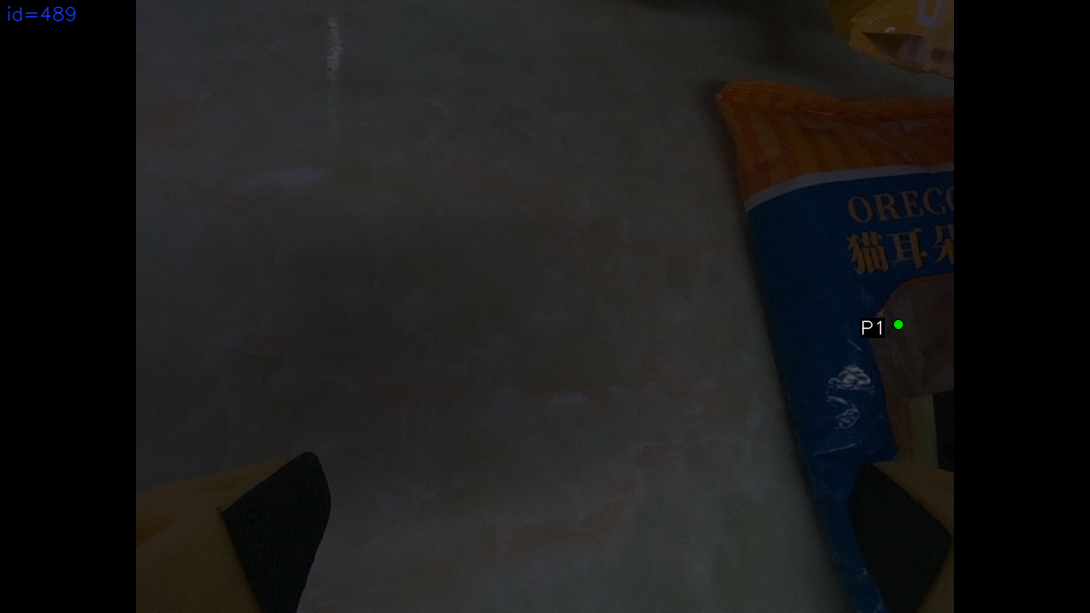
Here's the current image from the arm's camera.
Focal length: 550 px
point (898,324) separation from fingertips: 17.4 cm
